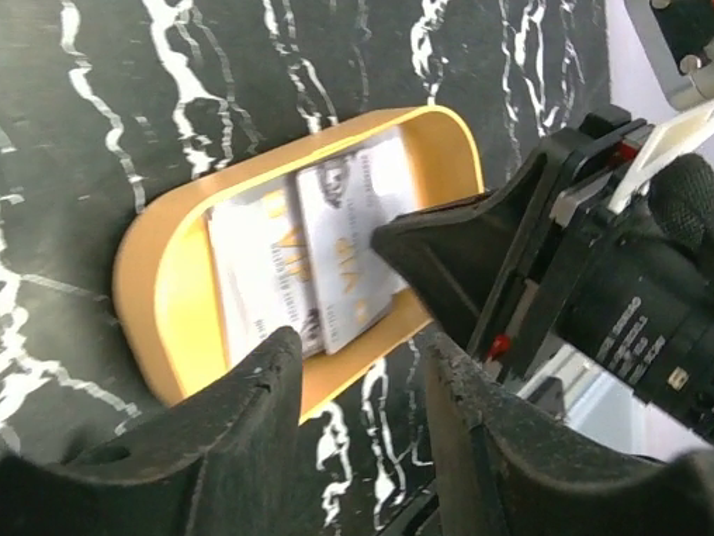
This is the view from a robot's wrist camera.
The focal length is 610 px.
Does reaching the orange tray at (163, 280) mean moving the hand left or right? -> That's left.
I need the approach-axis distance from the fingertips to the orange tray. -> Approx. 1.6 inches.
